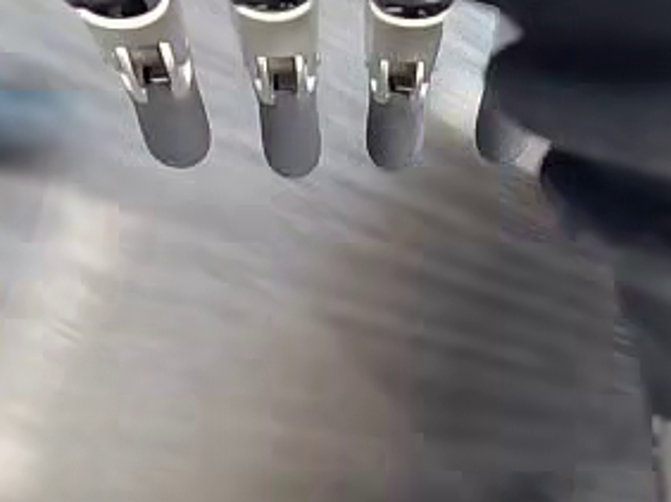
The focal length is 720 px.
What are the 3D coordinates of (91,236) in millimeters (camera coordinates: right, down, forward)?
(-209, -13, 668)

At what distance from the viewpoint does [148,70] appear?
14.6cm

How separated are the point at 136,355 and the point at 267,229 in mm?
169

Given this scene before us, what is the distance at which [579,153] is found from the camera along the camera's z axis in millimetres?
64

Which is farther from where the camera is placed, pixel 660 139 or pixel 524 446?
pixel 524 446

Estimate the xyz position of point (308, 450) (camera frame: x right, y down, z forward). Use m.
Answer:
(-0.027, 0.222, 0.823)

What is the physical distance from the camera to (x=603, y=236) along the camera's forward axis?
0.066 meters

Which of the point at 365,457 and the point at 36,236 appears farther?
the point at 365,457

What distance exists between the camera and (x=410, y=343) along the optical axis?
0.855 m

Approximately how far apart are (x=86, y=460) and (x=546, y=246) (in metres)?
0.575

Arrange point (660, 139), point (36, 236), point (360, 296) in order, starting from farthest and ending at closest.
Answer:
point (360, 296)
point (36, 236)
point (660, 139)

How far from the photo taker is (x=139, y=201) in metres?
0.680

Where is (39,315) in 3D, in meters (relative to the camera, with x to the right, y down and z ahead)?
(-0.248, 0.054, 0.664)

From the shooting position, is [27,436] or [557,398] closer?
[27,436]

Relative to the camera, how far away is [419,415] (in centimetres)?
88.1

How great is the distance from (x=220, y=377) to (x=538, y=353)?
0.432m

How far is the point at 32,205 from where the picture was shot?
642 mm

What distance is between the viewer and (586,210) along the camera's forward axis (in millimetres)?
66

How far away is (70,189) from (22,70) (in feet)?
0.334

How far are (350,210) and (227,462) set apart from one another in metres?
0.293

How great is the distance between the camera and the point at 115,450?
72.2cm

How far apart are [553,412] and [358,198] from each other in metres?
0.445

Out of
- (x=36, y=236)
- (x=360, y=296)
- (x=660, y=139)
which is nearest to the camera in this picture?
(x=660, y=139)
